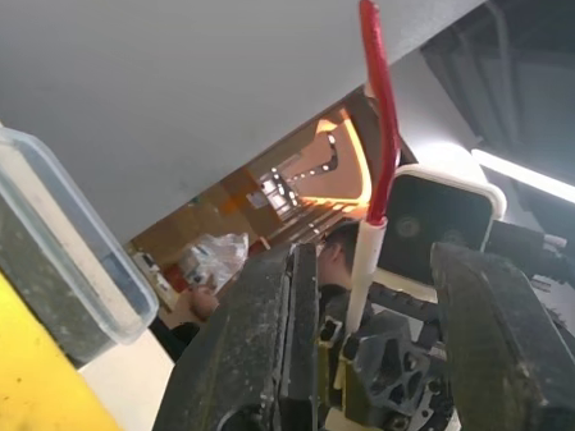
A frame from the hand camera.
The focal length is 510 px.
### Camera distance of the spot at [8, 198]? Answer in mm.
About 394 mm

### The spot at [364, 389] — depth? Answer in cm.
About 11.7 cm

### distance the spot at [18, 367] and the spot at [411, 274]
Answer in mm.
About 263 mm

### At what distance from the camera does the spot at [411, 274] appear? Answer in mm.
About 186 mm

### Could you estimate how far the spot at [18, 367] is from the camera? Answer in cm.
About 32.2 cm

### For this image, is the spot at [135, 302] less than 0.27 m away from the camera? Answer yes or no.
No

